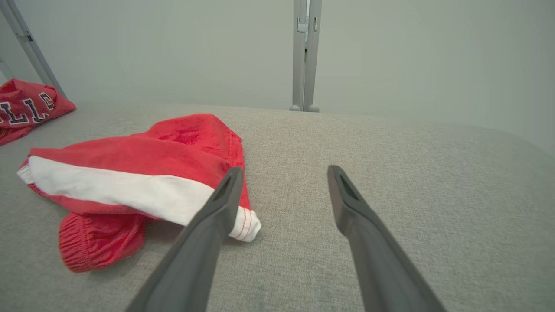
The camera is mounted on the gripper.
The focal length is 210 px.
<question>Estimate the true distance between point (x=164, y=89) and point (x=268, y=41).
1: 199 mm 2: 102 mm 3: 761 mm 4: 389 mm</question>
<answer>4</answer>
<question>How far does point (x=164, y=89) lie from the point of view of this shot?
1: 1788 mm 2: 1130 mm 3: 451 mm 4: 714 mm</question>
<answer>4</answer>
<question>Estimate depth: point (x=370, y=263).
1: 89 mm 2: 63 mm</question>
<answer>2</answer>
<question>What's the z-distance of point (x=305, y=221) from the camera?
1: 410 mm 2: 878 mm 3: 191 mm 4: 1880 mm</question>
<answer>3</answer>
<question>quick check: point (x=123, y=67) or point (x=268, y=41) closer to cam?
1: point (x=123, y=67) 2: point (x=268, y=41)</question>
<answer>2</answer>
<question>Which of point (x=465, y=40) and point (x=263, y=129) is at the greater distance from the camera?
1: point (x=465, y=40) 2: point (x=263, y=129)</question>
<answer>1</answer>
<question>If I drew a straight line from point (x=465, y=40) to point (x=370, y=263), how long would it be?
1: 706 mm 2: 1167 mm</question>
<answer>1</answer>
